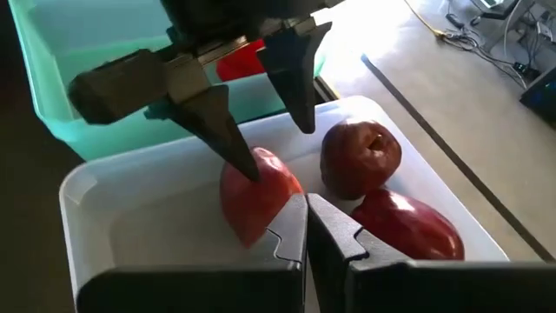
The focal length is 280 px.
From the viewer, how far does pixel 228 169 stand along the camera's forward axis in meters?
0.21

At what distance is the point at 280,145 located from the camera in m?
0.27

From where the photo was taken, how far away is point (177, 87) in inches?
5.32

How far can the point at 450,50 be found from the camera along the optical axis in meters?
2.34

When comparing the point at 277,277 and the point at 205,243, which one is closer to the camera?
the point at 277,277

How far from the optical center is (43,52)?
0.27m

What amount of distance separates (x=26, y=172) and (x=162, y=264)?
0.455 ft

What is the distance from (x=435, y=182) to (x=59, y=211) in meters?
0.30

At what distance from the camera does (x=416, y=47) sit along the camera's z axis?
7.424 feet

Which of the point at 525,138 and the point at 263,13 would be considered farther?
the point at 525,138

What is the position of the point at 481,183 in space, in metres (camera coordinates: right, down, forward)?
(1.094, 0.143, 1.544)

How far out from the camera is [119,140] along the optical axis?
22.6cm

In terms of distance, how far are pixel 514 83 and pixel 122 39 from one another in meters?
2.84

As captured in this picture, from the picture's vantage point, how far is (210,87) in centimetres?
15.1

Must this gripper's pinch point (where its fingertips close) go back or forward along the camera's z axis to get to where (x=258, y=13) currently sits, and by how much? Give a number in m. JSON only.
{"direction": "forward", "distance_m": 0.045}

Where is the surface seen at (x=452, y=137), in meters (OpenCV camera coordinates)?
(1.032, -0.117, 1.715)

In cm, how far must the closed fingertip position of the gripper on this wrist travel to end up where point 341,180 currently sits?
13.5

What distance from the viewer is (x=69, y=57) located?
314mm

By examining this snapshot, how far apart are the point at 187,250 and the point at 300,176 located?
124 millimetres

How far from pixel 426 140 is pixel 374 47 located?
0.90 m

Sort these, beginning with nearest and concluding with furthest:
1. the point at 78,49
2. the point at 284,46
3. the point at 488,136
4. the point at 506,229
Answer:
the point at 284,46, the point at 78,49, the point at 506,229, the point at 488,136

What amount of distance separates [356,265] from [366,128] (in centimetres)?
19.2

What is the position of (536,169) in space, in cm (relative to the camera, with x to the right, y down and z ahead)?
(153.8, 7.9, 169.8)

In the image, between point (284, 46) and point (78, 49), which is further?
point (78, 49)

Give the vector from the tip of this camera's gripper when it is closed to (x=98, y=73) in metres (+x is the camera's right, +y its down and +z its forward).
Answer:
(-0.083, -0.051, 0.000)

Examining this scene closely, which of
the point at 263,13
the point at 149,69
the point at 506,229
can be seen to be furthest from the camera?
the point at 506,229

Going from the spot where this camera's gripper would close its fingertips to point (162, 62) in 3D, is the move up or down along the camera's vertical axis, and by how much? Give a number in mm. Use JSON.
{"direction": "up", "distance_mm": 62}
